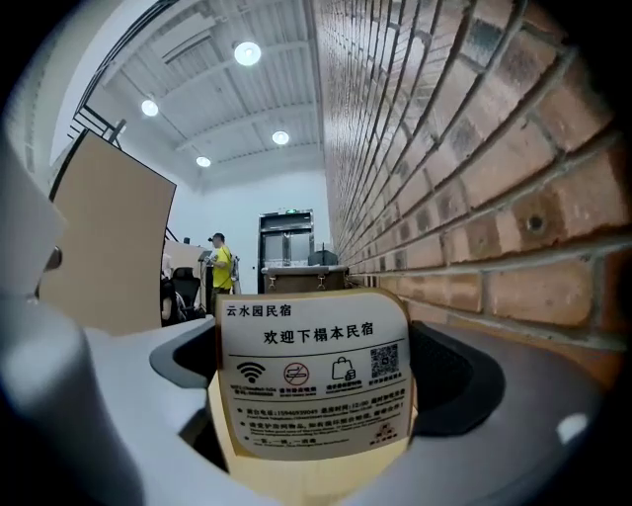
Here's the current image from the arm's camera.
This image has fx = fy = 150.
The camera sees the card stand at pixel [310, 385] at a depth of 59 mm.
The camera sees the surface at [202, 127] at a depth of 3110 mm.
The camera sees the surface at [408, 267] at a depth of 288 mm.
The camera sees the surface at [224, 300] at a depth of 72 mm.
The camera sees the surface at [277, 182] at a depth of 4662 mm.
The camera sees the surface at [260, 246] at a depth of 4451 mm.
